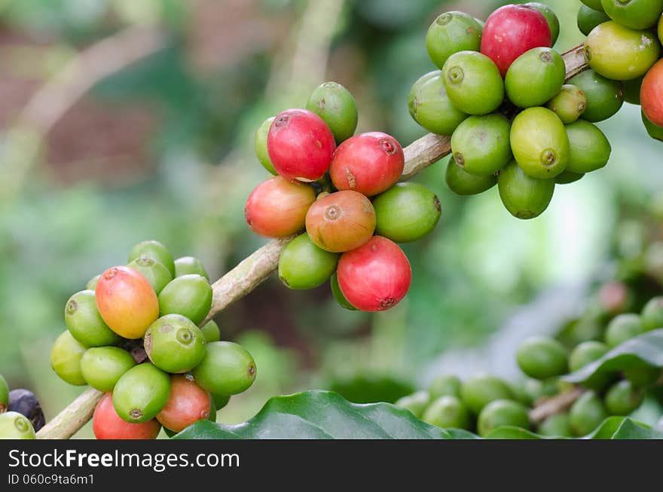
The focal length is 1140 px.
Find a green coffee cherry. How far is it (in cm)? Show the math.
Position in the image: (406, 212)
Opposite edges: (376, 220), (439, 203)
Size in pixels = √((439 - 376)² + (220 - 203)²) = 65 px
Physical size ≈ 1.3 cm
Distance from the camera = focal length · physical size / size in pixels = 1140 · 1.3 / 65 = 22.8 cm
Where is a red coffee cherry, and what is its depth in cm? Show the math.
Position in the image: (368, 163)
Opposite edges: (330, 174), (402, 153)
Size in pixels = √((402 - 330)² + (174 - 153)²) = 75 px
Physical size ≈ 1.5 cm
Distance from the camera = focal length · physical size / size in pixels = 1140 · 1.5 / 75 = 22.8 cm
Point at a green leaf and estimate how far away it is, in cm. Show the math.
Position in the image: (321, 423)
Opposite edges: (176, 436), (461, 432)
Size in pixels = √((461 - 176)² + (436 - 432)²) = 285 px
Physical size ≈ 5.9 cm
Distance from the camera = focal length · physical size / size in pixels = 1140 · 5.9 / 285 = 23.6 cm
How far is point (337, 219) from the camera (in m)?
0.219
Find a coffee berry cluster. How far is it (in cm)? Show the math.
Position in the image: (337, 202)
Opposite edges: (294, 109), (387, 308)
Size in pixels = √((387 - 294)² + (308 - 109)²) = 220 px
Physical size ≈ 4.4 cm
Distance from the camera = focal length · physical size / size in pixels = 1140 · 4.4 / 220 = 22.8 cm
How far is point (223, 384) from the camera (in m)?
0.226
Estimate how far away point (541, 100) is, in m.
0.227
